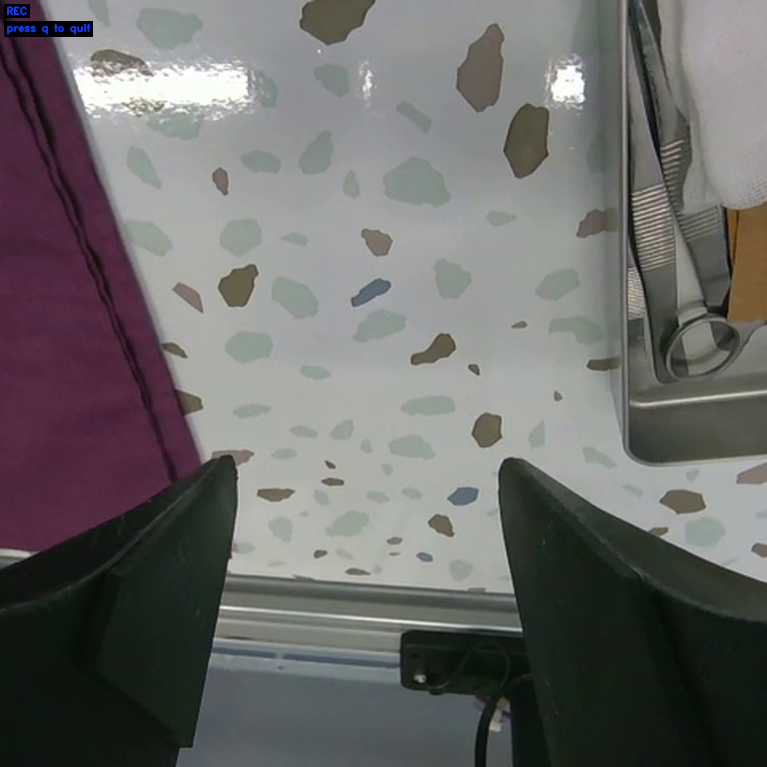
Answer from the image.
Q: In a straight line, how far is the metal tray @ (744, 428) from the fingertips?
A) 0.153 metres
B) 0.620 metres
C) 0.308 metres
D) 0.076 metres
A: A
